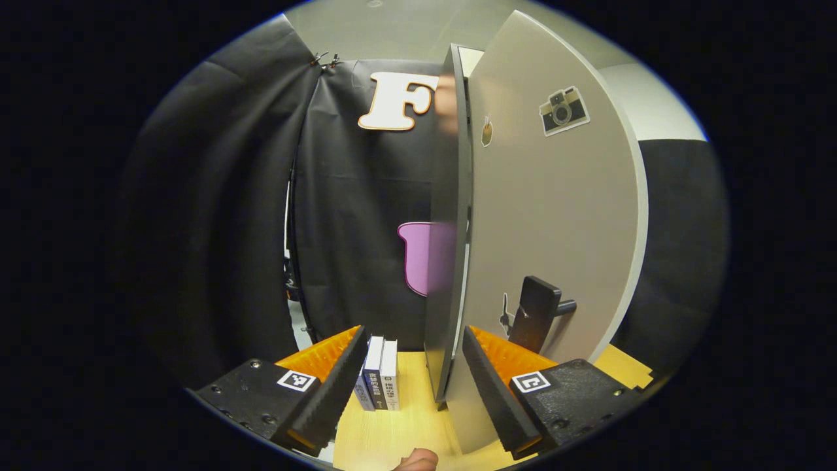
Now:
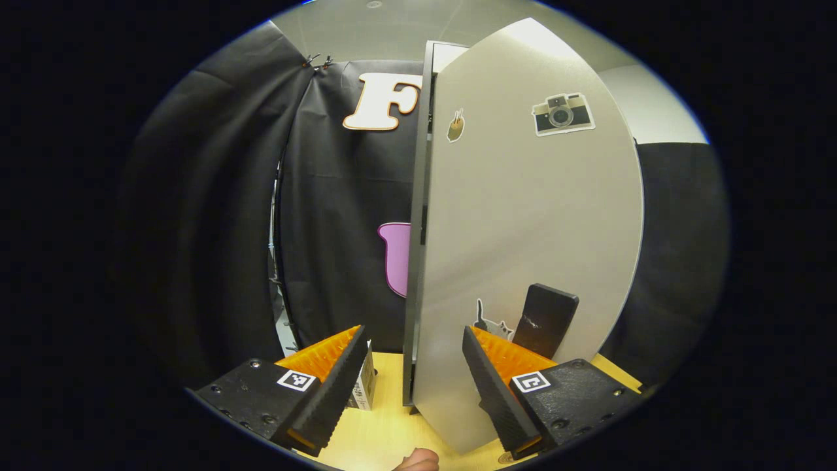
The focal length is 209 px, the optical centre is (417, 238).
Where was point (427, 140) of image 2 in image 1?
[468, 143]
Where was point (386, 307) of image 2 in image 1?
[406, 308]
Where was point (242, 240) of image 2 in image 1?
[255, 244]
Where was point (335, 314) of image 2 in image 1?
[353, 317]
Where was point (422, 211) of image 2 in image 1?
[467, 211]
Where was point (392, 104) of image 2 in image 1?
[407, 104]
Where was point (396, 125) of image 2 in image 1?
[412, 125]
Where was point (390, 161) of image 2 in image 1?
[407, 162]
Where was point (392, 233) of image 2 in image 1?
[412, 233]
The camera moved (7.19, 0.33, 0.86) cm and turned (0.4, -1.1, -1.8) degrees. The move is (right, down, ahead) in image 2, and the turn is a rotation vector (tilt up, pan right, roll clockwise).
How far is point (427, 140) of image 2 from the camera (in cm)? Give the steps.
In image 1: (468, 143)
Lens distortion: too large to triangulate
Depth: about 26.9 cm
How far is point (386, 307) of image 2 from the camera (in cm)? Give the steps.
In image 1: (406, 308)
Lens distortion: too large to triangulate
Depth: about 67.2 cm
